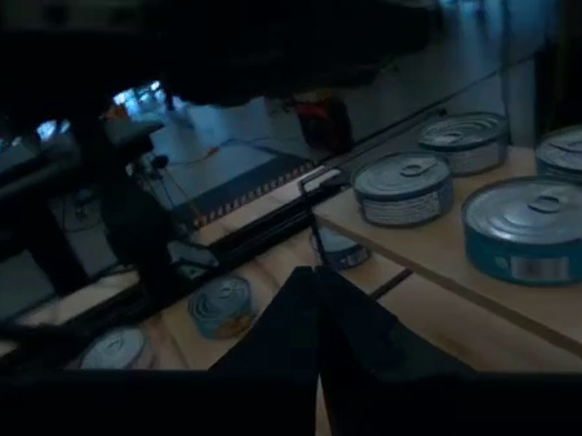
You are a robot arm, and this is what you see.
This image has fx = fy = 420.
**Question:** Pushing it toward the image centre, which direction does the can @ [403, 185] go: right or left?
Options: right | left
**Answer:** left

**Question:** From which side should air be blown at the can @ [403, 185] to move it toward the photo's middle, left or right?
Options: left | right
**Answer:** right

